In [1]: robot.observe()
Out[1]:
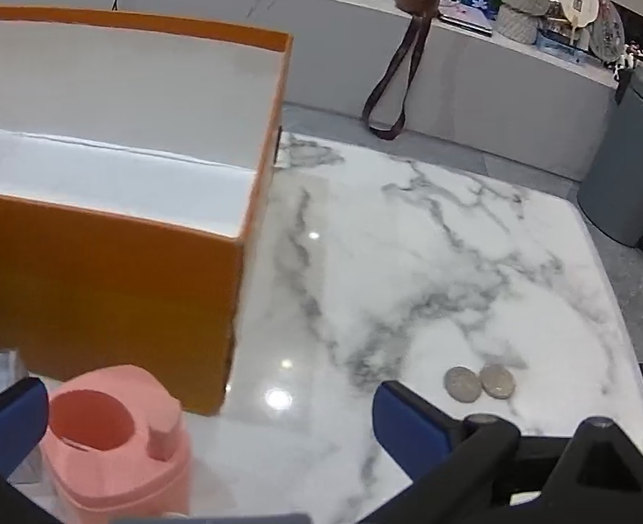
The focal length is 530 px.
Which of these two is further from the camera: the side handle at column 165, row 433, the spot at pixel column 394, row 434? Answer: The side handle at column 165, row 433
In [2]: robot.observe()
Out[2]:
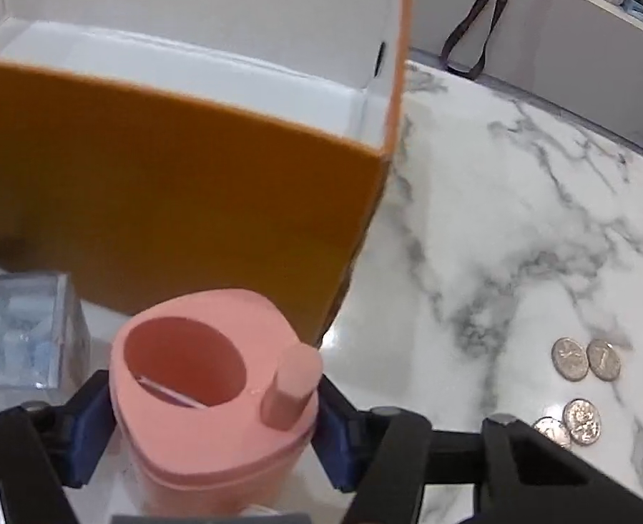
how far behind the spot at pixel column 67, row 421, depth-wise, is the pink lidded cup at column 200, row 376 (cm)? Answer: 3.8 centimeters
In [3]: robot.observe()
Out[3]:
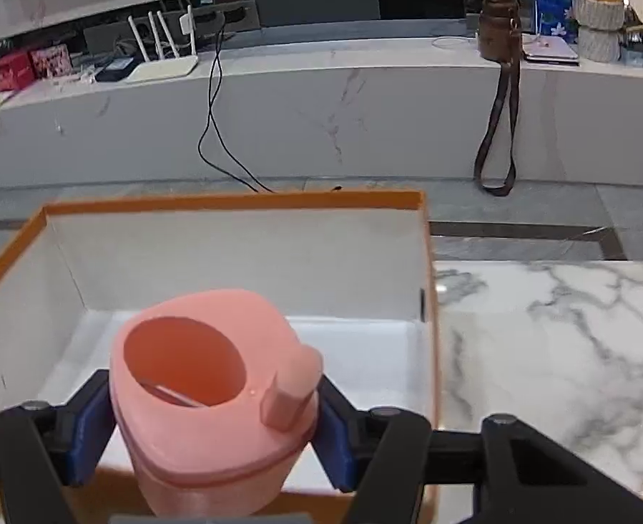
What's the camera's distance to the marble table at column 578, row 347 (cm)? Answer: 36.6 centimeters
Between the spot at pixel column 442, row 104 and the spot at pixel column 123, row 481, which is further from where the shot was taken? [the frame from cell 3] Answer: The spot at pixel column 442, row 104
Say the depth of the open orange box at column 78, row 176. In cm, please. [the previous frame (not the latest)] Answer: 14.6 centimeters
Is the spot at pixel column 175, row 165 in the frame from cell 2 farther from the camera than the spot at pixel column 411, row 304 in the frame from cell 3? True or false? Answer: False
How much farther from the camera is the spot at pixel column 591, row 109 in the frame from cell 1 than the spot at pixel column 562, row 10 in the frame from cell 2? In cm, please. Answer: 18.7 centimeters
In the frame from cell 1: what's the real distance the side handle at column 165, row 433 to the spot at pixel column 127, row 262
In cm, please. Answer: 5.9 centimeters
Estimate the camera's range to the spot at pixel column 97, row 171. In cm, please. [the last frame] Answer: 149.4 centimeters
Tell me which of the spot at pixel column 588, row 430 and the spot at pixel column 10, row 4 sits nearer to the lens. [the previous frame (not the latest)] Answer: The spot at pixel column 588, row 430
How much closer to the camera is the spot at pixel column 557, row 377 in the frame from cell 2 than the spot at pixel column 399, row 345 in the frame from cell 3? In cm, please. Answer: 14.0 centimeters
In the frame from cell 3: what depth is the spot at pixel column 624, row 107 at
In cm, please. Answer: 113.1 centimeters
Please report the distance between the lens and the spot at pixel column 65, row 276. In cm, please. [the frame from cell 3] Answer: 40.8 centimeters
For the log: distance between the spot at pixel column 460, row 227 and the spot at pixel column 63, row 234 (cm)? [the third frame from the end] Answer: 31.2 centimeters
